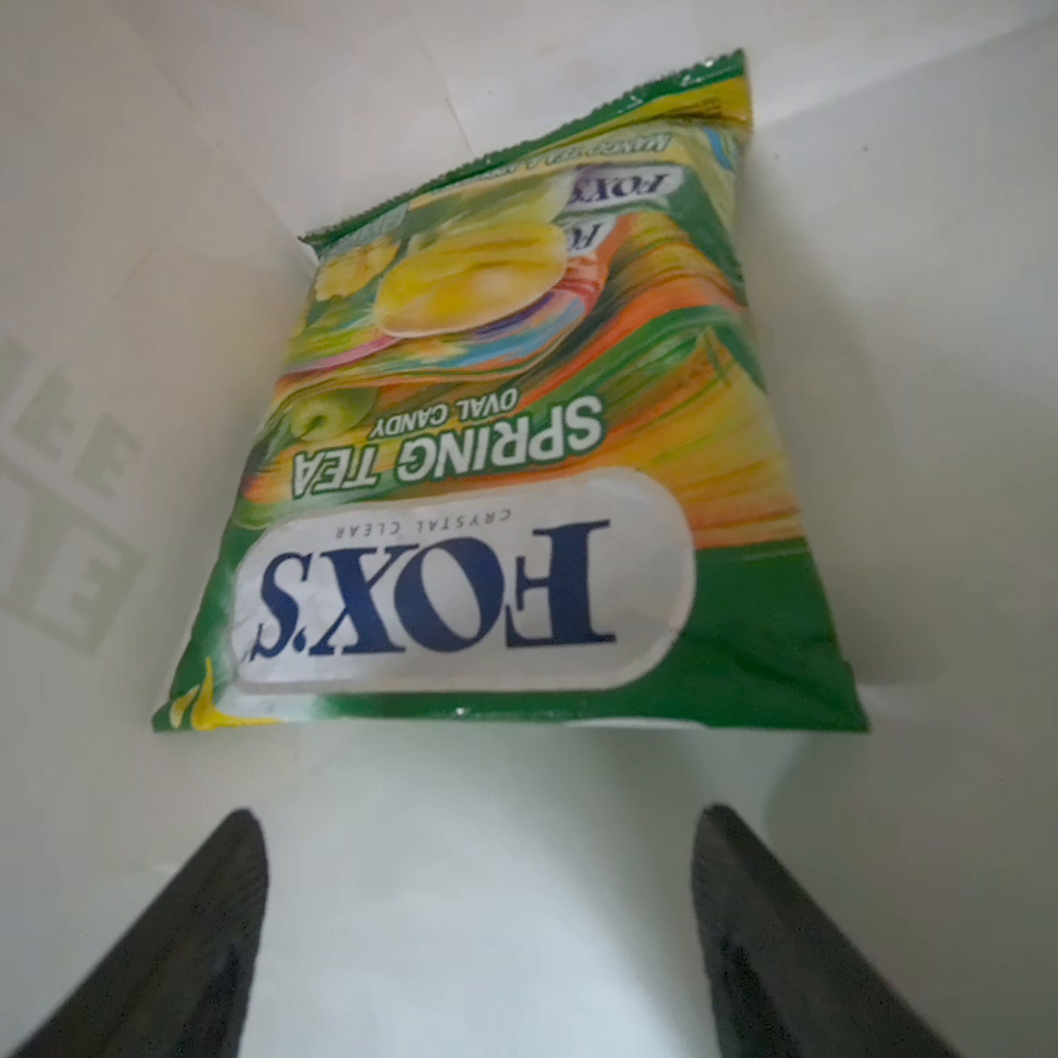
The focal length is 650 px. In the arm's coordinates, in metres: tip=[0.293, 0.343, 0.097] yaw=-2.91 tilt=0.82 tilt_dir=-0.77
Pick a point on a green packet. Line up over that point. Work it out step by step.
Green packet: pixel (516, 537)
Going straight down, the gripper lands at: (606, 773)
Error right in the picture ≈ -0.007 m
Error up in the picture ≈ 0.044 m
Picture right, in the arm's axes = (cos(yaw), sin(yaw)) = (cos(-2.91), sin(-2.91)) = (-0.973, -0.230)
Picture up, in the arm's axes = (-sin(yaw), cos(yaw)) = (0.230, -0.973)
Move = error right · picture right + error up · picture up = -0.007 · (-0.973, -0.230) + 0.044 · (0.230, -0.973) = (0.017, -0.041) m
New position = tip + move = (0.293, 0.343) + (0.017, -0.041) = (0.310, 0.302) m
Distance to move = √(0.017² + (-0.041)²) = 0.044 m
Lined up before moving (within 0.02 m)? 0.044 ≥ 0.02, so no
